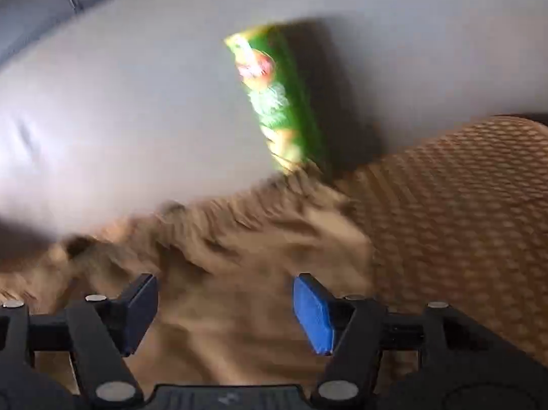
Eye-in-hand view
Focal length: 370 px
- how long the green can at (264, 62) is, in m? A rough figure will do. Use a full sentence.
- The true length of the green can at (264, 62), not its pixel size, is 0.17 m.
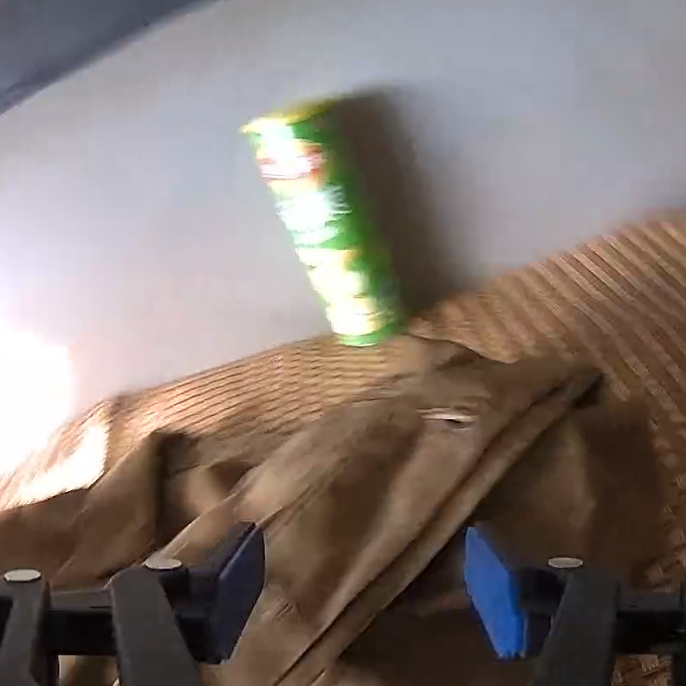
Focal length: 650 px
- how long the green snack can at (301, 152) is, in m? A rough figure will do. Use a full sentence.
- The true length of the green snack can at (301, 152), not its pixel size, is 0.21 m.
